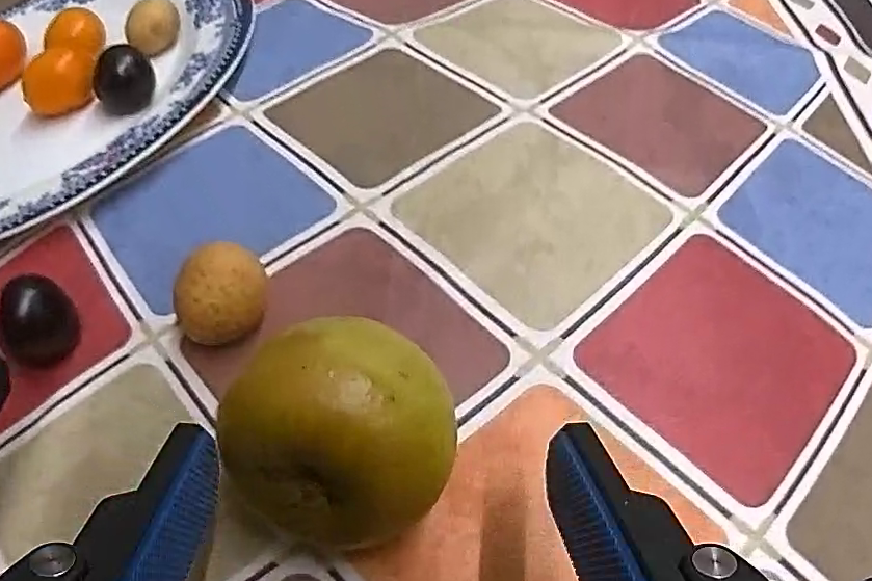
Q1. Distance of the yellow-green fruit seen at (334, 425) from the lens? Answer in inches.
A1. 4.3 in.

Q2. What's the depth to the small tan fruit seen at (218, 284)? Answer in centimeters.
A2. 16.2 cm.

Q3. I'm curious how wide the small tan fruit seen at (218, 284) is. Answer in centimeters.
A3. 2.5 cm.

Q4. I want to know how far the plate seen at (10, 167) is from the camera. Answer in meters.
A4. 0.235 m.

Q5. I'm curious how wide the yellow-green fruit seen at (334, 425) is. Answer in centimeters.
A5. 4.4 cm.

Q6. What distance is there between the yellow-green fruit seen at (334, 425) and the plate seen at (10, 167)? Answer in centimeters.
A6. 20.4 cm.

